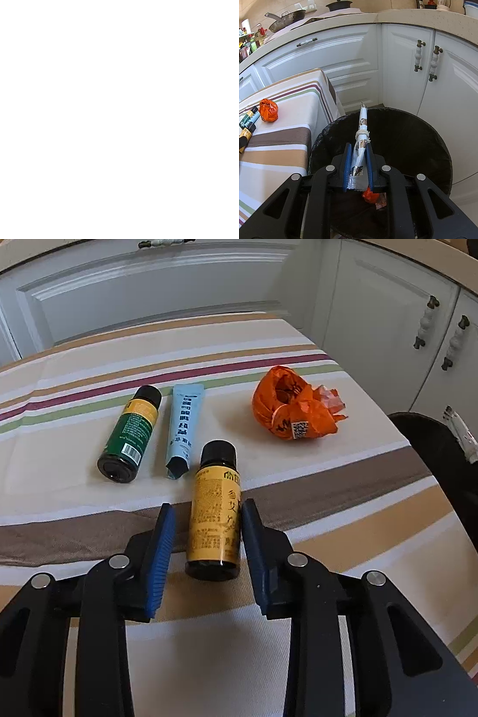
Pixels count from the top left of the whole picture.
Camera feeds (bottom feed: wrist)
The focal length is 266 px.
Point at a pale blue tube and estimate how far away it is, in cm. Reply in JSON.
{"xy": [183, 429], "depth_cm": 15.6}
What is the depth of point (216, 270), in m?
0.521
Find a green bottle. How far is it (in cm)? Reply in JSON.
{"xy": [129, 435], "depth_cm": 14.7}
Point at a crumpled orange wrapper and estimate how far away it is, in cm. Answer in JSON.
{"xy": [292, 407], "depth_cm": 14.8}
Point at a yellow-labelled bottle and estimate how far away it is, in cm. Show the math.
Position in the image: (214, 513)
Edges: (191, 509), (240, 512)
Span in pixels = √((240 - 191)² + (512 - 509)²) = 49 px
Actual span ≈ 2.2 cm
Depth = focal length · actual span / span in pixels = 266 · 2.2 / 49 = 11.9 cm
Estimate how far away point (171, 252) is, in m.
0.459
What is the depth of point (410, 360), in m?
0.422
